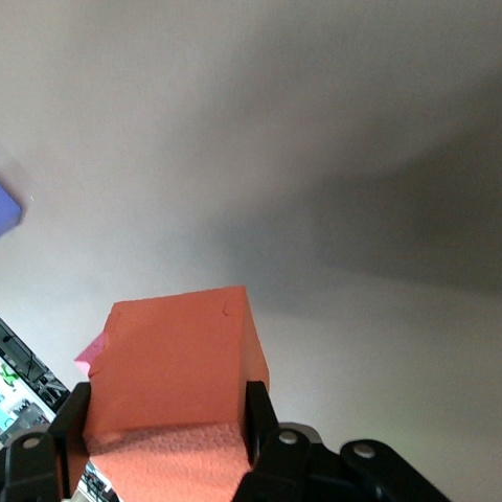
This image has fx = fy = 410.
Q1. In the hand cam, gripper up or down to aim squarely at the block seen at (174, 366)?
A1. up

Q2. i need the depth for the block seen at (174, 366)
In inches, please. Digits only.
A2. 5.7

